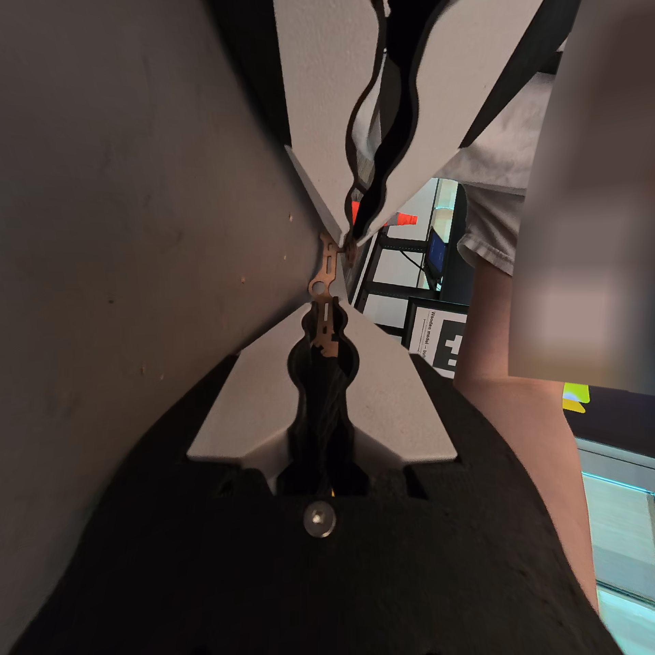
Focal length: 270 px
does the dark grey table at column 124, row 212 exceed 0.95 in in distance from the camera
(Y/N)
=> Y
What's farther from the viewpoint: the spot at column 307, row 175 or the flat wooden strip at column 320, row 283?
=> flat wooden strip at column 320, row 283
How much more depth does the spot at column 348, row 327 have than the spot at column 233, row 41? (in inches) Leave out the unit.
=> 1.7
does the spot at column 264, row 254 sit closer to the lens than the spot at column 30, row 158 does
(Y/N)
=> N
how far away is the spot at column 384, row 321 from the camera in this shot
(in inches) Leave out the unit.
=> 107.9
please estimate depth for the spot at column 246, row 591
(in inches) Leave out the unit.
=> 1.7
